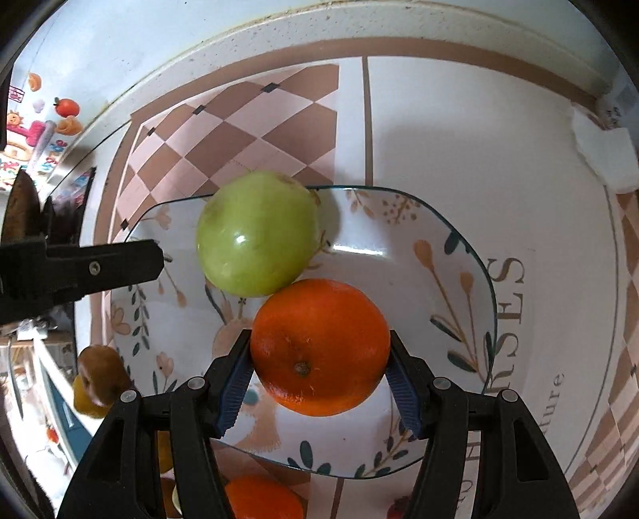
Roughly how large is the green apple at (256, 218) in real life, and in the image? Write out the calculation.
Real span ≈ 5.3 cm
Edge pixels: (256, 171), (256, 296)
Apparent span = 296 - 171 = 125 px
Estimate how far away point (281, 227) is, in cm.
9.1
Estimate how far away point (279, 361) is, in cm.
8.6
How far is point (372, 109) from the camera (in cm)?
14.7
